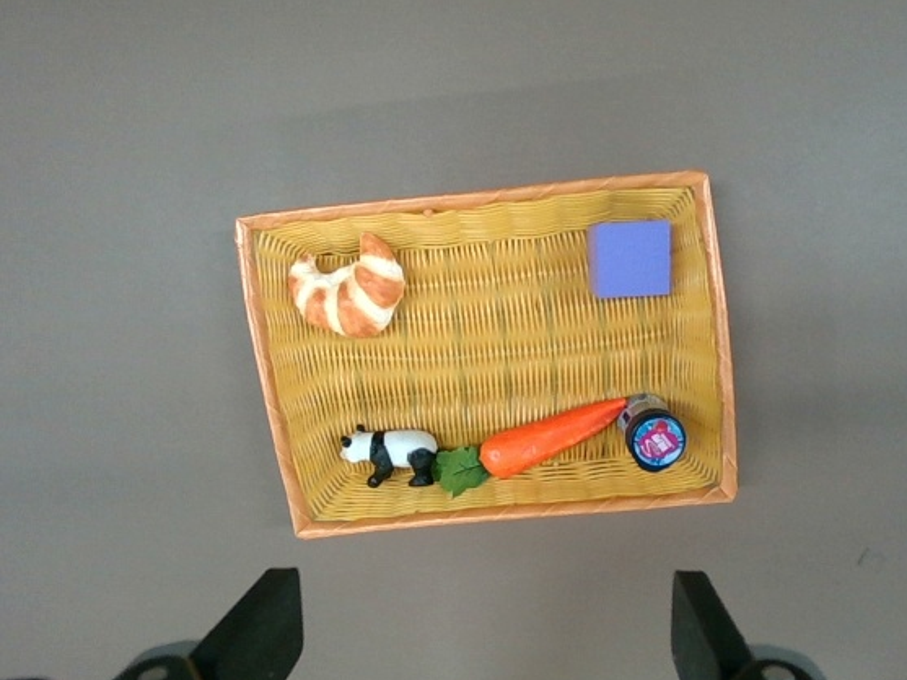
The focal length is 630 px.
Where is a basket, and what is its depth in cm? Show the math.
Position in the image: (500, 339)
Opposite edges: (261, 375), (727, 334)
Size in pixels = √((727 − 261)² + (375 − 334)²) = 468 px
Physical size ≈ 39.6 cm
Depth = focal length × physical size ÷ size in pixels = 630 × 39.6 ÷ 468 = 53.3 cm
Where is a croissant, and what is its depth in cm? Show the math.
Position in the image: (349, 301)
Opposite edges: (298, 310), (401, 272)
Size in pixels = √((401 − 298)² + (310 − 272)²) = 110 px
Physical size ≈ 9.6 cm
Depth = focal length × physical size ÷ size in pixels = 630 × 9.6 ÷ 110 = 55.0 cm
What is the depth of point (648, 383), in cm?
59.2
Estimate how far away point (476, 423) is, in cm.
60.0
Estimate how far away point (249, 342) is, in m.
0.599
